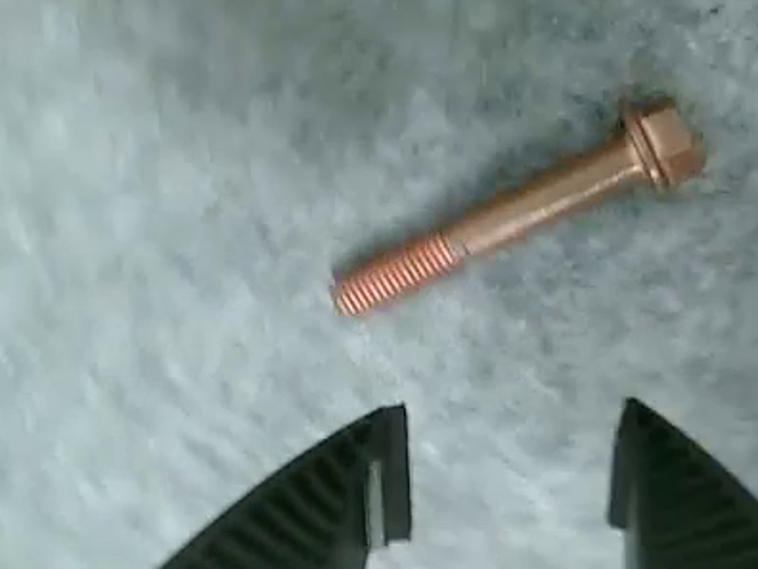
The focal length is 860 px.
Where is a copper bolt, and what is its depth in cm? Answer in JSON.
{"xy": [653, 150], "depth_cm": 15.1}
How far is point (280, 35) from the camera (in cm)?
16.3
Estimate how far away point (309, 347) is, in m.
0.185
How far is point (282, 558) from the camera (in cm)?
9.9
